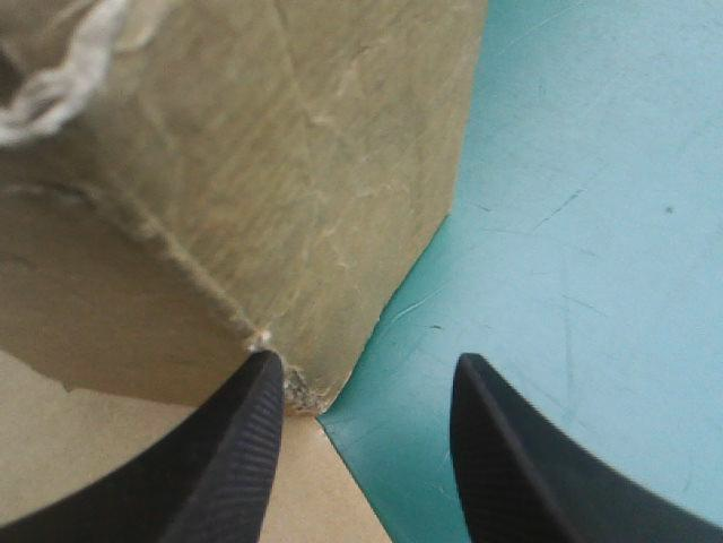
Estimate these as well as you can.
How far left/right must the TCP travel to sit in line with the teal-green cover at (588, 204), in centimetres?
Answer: Right 9.2 centimetres
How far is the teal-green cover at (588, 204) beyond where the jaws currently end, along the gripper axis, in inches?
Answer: 4.7 inches
